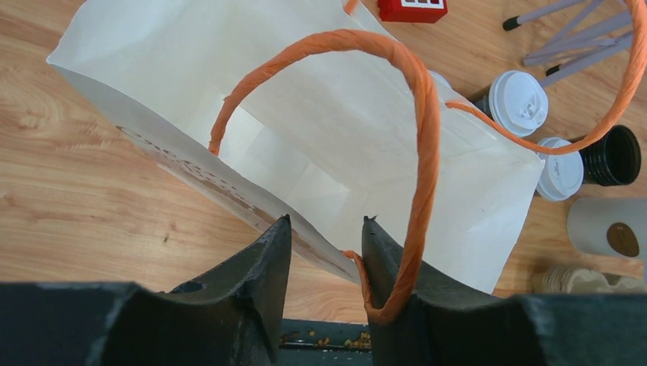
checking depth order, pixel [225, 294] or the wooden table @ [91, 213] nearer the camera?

pixel [225, 294]

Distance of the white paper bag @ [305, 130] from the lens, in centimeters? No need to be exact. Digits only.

35

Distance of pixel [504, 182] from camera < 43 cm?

yes

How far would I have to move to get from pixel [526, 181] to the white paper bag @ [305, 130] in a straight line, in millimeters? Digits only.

223

